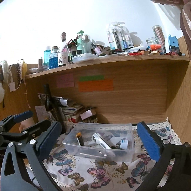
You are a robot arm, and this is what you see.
By my estimate, the wooden shelf at (108,60) is 25.4 centimetres from the camera.
Between the surface at (94,158) and the dark wine bottle at (49,100), the one that lies farther from the camera is the dark wine bottle at (49,100).
The surface at (90,173) lies at roughly 21.3 centimetres from the camera.
From the camera, the yellow cap at (79,134) is more distant than the butterfly-print cloth at (86,173) by 10.7 centimetres.
The camera is separated from the white plug adapter at (123,144) by 29.7 centimetres.
The surface at (65,128) appears at a camera distance of 49.4 centimetres.
Of the two, the surface at (77,150) and the surface at (80,140), the one nearest the camera is the surface at (77,150).
In this photo, of the surface at (100,88) and the surface at (151,47), the more distant one is the surface at (100,88).
